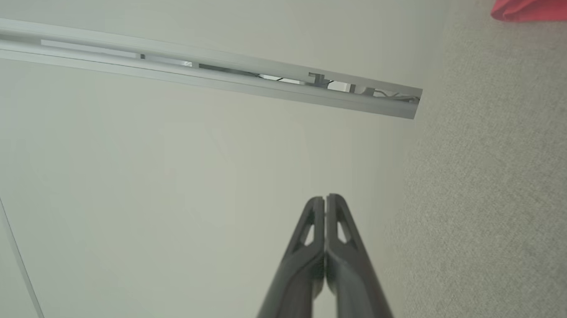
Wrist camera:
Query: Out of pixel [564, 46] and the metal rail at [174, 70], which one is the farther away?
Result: Farther: the metal rail at [174, 70]
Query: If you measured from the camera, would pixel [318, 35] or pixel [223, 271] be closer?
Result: Going with pixel [318, 35].
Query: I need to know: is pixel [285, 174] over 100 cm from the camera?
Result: no
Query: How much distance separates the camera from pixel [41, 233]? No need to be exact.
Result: I'd say 87 cm.
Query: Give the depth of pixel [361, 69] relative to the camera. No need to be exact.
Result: 65 cm from the camera.
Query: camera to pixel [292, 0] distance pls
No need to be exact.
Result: Somewhere near 61 cm.
